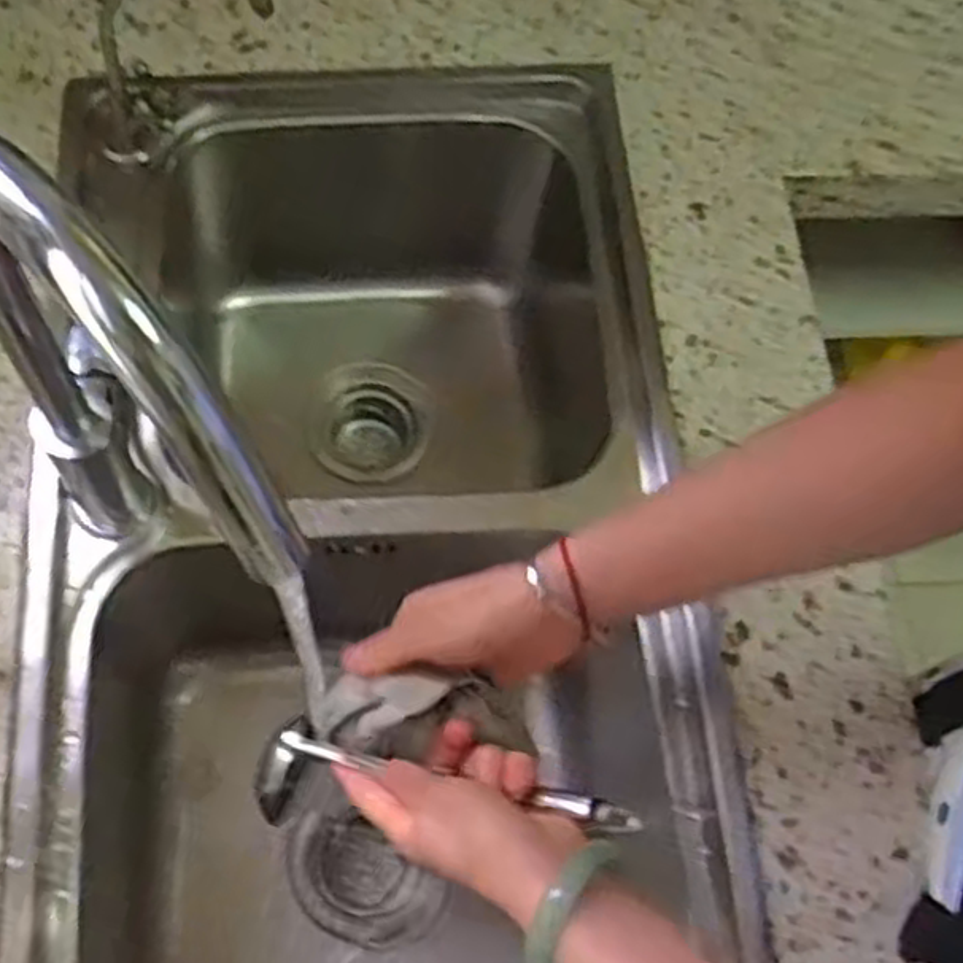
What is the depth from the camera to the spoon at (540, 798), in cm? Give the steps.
Opposite edges: (258, 806), (639, 818)
Physical size across the view: about 20.3 cm
Apparent size = sqrt((639 - 258)^2 + (818 - 806)^2) = 381 px
Focal length: about 1050 px
Distance = focal length * physical size / apparent size = 1050 * 20.3 / 381 = 55.9 cm
